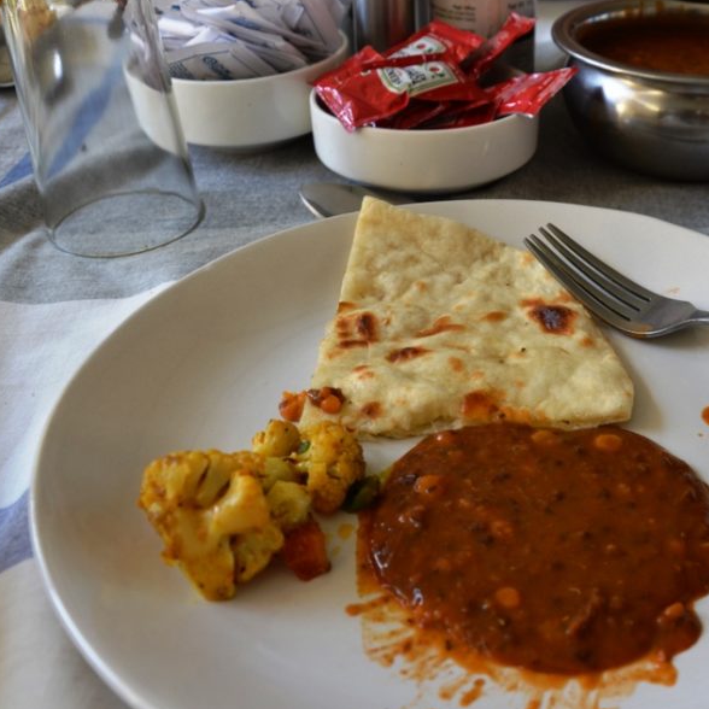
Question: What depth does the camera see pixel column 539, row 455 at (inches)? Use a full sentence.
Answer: From the lens, pixel column 539, row 455 is about 17.4 in away.

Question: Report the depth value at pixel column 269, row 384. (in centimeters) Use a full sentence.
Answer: The range from the camera to pixel column 269, row 384 is 47.9 cm.

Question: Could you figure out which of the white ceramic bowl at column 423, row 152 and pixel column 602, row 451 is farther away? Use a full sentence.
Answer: Between the white ceramic bowl at column 423, row 152 and pixel column 602, row 451, the greater distance from the camera belongs to the white ceramic bowl at column 423, row 152.

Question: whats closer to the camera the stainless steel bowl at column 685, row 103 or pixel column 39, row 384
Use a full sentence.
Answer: In the comparison between the stainless steel bowl at column 685, row 103 and pixel column 39, row 384, the closer to the camera is pixel column 39, row 384.

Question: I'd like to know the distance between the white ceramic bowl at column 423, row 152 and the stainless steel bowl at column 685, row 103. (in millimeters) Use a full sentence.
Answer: A straight line from the white ceramic bowl at column 423, row 152 to the stainless steel bowl at column 685, row 103 would be 130 mm long.

